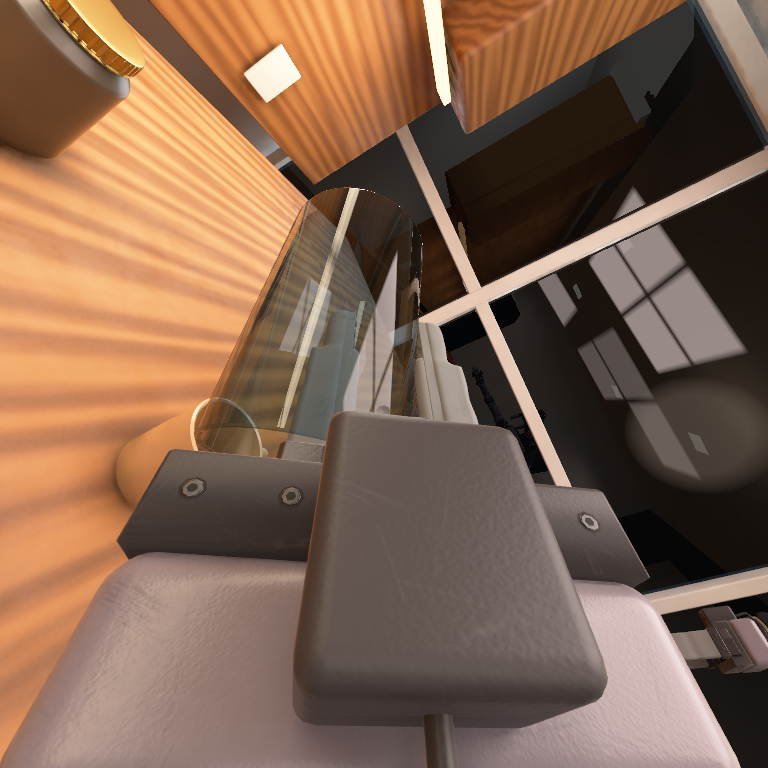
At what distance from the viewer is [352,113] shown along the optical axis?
115.9 cm

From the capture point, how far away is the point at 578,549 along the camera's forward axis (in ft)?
0.225

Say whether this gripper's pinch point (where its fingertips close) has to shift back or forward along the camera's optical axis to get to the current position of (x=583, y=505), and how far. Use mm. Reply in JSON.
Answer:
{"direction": "back", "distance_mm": 80}

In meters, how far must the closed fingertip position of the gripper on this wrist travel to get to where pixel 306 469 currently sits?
0.093

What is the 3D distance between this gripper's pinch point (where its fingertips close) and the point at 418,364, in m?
0.035

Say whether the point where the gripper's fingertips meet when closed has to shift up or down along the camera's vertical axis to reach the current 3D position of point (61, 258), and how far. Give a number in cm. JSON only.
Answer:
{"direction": "up", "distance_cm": 10.7}

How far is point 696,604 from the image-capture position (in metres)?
1.479

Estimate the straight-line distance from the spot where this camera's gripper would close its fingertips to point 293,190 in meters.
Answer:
1.285

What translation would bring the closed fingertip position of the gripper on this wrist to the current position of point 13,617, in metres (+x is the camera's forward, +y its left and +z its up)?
(0.068, 0.235, -0.167)

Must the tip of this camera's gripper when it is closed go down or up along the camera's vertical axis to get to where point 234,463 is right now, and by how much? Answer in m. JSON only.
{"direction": "down", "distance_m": 0.034}

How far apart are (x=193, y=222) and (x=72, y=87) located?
0.889 feet

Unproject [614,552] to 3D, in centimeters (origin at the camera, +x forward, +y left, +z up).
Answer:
(6.9, -4.5, -3.3)

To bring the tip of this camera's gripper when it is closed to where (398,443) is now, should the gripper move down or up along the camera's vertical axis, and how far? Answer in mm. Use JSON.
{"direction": "down", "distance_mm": 27}

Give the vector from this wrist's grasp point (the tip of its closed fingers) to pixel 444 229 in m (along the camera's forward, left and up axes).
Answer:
(1.530, -0.289, 0.719)

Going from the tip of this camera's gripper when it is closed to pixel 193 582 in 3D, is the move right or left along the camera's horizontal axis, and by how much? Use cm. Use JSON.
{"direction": "left", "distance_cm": 2.8}

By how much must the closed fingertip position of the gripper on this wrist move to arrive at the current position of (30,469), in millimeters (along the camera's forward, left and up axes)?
(106, 262, -81)

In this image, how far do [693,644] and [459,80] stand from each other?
53.18 inches

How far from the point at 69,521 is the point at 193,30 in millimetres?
1035

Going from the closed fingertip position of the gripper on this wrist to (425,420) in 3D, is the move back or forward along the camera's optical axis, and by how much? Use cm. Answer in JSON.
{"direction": "back", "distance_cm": 10.0}

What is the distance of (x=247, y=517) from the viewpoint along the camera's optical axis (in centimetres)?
6.2
